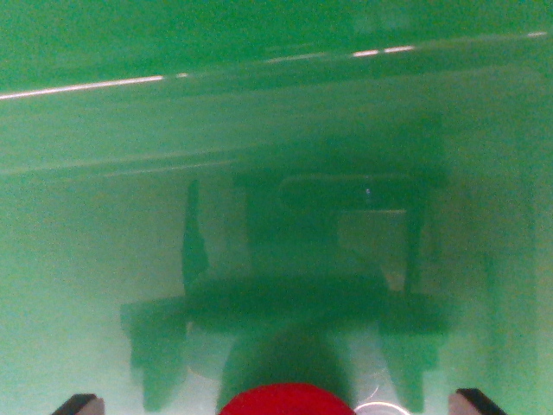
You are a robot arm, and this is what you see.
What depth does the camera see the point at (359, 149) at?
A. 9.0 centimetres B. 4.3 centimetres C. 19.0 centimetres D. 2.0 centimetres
C. 19.0 centimetres
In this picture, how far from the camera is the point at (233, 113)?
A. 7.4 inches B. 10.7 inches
A. 7.4 inches
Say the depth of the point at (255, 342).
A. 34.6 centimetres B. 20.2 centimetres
B. 20.2 centimetres
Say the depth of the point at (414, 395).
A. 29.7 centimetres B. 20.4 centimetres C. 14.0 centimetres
B. 20.4 centimetres
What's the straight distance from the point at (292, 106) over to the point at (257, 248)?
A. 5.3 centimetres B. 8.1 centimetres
A. 5.3 centimetres
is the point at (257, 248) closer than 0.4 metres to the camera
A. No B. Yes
B. Yes
